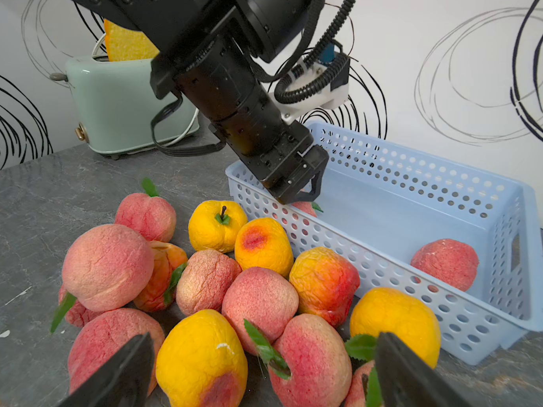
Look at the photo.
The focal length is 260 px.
Question: What's the distance from the claw tips to the blue basket at pixel (399, 198)?
Answer: About 43.4 centimeters.

Question: Aligning with the leaf at pixel (270, 356). Lateral correction? Vertical correction?
Answer: 0.4 centimeters to the right / 10.7 centimeters down.

Question: Does the pink peach at pixel (144, 213) lie on the left-hand or right-hand side of the gripper?
Answer: Left.

Question: In image terms, is the orange peach at pixel (323, 277) left of the end effector?
Answer: No.

Question: I want to know how far the leaf at pixel (270, 356) is from the camera.
Answer: About 20.4 centimeters.

Question: What's the forward offset of the orange peach at pixel (323, 277) from the fingertips along the tool axis?
Answer: About 12.8 centimeters.

